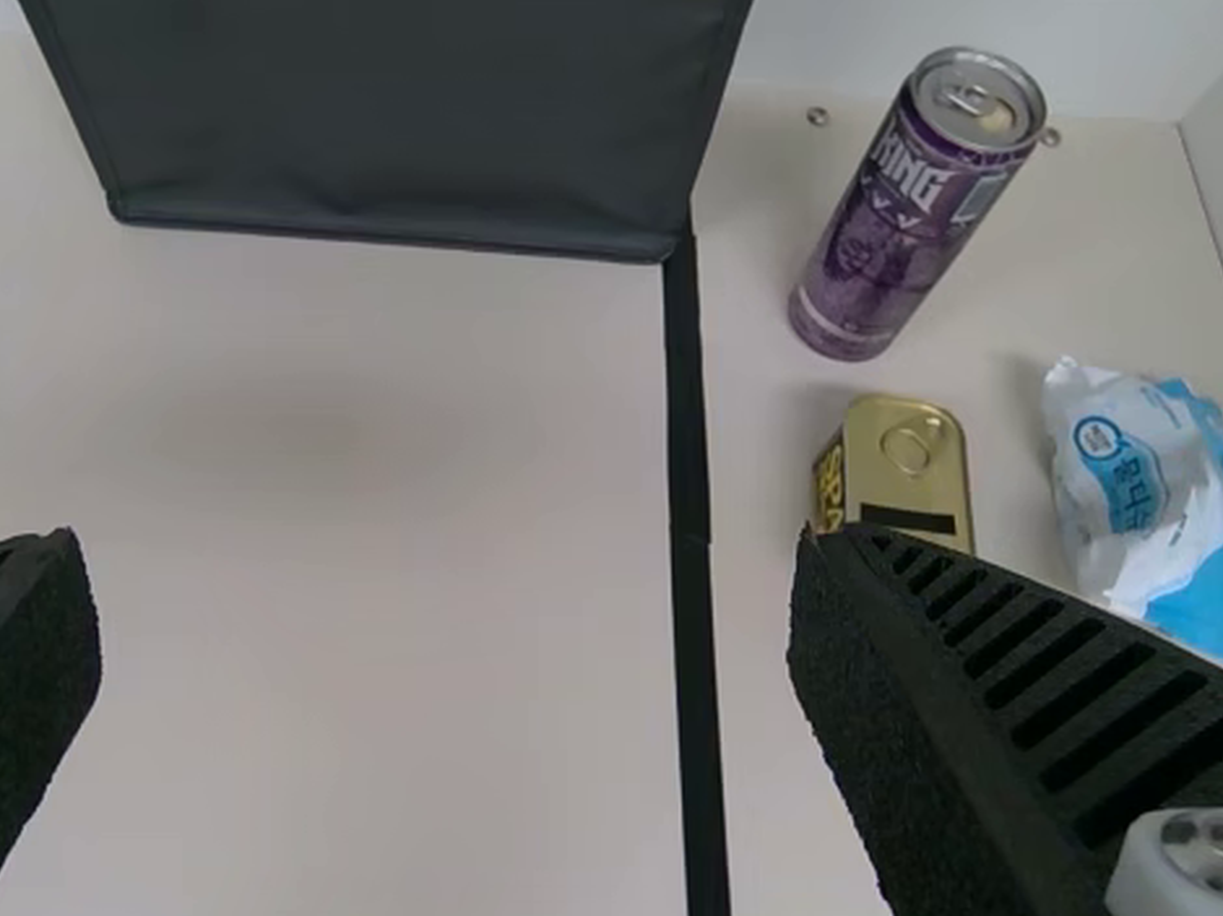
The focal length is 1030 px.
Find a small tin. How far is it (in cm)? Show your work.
Location: (893, 467)
Endpoints: (819, 459), (966, 479)
Size in pixels = √((966 − 819)² + (479 − 459)²) = 148 px
Real size ≈ 6.3 cm
Distance = focal length × real size ÷ size in pixels = 1030 × 6.3 ÷ 148 = 43.8 cm
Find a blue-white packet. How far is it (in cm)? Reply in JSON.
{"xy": [1159, 537], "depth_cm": 42.1}
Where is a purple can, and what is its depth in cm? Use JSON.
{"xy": [964, 126], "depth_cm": 39.2}
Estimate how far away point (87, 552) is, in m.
0.450
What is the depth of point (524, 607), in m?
0.454
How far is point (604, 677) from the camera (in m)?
0.443
